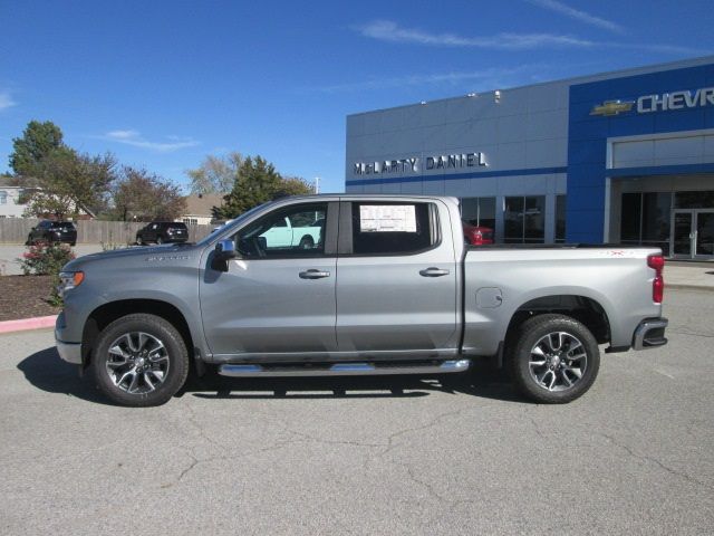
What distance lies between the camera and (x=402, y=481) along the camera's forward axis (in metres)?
3.91

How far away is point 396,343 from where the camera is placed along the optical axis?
539cm

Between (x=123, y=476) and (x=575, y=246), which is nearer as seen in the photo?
(x=123, y=476)

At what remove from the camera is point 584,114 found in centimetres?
2612

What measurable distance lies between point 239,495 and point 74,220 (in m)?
49.0

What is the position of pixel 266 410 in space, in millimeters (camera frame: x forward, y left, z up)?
(5355, 796, -1245)

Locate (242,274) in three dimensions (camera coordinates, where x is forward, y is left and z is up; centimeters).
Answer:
(529, 99, -5)

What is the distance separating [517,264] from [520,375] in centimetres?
99

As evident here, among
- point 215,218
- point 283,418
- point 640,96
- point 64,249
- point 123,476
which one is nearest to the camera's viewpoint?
point 123,476

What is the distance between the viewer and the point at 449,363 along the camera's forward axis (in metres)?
5.40

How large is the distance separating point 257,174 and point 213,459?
2323 inches

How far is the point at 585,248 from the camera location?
5617 millimetres

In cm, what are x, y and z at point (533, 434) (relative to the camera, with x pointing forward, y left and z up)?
(475, -137, -129)

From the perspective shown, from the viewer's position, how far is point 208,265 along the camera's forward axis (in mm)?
5293

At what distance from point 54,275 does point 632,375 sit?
38.3 ft

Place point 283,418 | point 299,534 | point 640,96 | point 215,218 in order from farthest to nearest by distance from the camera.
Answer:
point 215,218 > point 640,96 > point 283,418 > point 299,534

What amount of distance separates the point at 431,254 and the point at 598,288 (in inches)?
59.8

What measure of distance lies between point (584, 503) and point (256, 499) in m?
1.94

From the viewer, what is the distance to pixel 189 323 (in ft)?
17.3

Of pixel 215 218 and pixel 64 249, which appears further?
pixel 215 218

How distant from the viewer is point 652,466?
163 inches

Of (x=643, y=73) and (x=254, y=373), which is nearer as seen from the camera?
(x=254, y=373)

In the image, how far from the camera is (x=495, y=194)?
30312 millimetres
